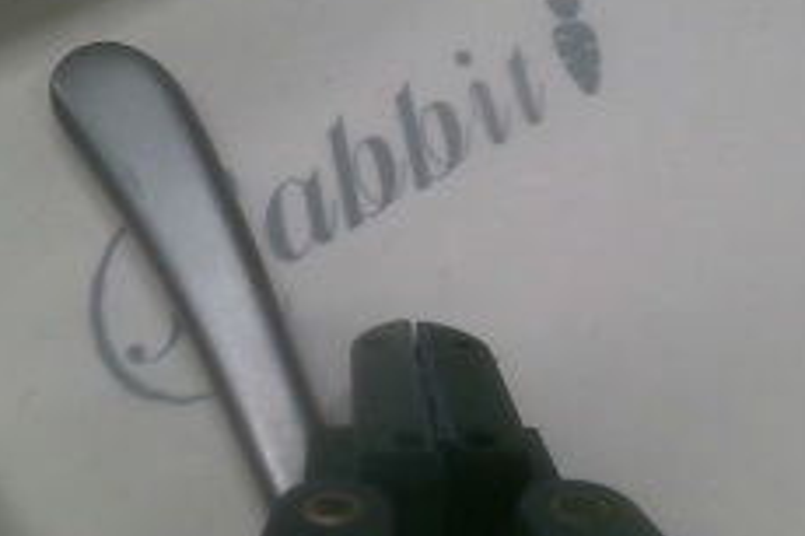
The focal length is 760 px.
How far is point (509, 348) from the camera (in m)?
0.121
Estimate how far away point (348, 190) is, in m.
0.122
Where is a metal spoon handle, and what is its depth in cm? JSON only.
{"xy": [124, 113], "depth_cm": 11.6}
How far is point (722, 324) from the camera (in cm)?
12.7
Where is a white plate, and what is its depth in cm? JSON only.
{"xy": [750, 250], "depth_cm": 13.1}
